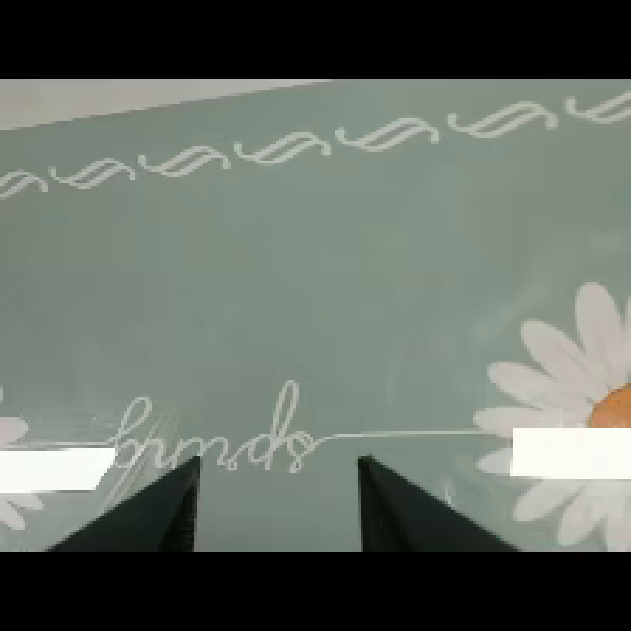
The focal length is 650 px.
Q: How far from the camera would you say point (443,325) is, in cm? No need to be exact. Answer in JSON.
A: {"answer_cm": 24}
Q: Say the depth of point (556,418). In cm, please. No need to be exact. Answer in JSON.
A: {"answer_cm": 25}
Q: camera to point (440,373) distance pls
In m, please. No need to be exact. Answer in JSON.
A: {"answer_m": 0.25}
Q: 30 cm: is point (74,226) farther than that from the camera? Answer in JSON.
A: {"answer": false}
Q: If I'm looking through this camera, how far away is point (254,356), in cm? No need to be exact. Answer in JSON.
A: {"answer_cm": 26}
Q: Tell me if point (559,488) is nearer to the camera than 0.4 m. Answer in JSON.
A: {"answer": true}
